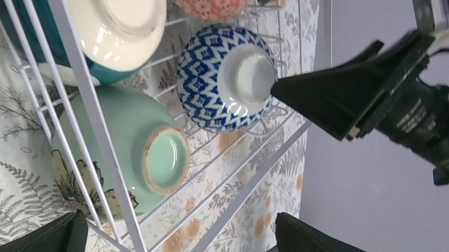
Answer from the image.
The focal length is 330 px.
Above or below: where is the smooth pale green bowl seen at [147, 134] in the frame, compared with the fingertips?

above

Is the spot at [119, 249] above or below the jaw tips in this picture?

below

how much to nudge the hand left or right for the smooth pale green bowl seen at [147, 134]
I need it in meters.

0.024 meters left

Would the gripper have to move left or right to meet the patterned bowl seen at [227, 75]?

right

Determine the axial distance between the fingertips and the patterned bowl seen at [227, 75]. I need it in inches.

7.4 inches

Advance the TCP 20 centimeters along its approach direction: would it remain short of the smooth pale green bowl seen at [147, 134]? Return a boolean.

false

